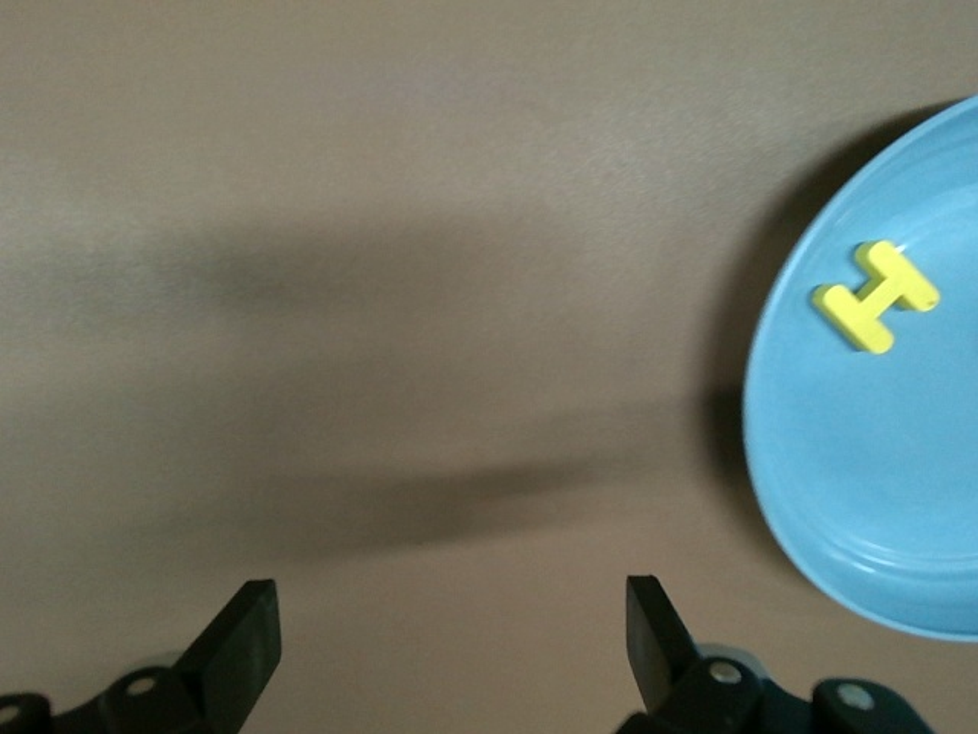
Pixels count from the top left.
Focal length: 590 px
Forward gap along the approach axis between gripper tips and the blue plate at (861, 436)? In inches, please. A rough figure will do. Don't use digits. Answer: Two inches.
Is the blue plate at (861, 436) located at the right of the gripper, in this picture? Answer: Yes.
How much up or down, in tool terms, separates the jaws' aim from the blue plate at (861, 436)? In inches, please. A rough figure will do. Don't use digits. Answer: Up one inch.
